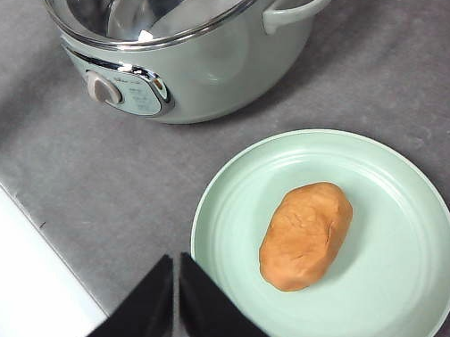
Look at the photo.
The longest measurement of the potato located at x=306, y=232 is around 4 inches.
